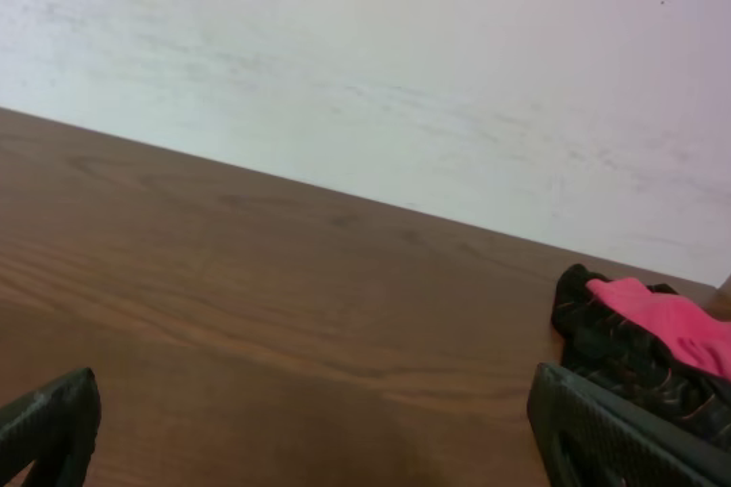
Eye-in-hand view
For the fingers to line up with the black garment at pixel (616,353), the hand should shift 11 in to the right.
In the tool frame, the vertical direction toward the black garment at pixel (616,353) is down.
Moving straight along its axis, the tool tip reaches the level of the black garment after 10 in.
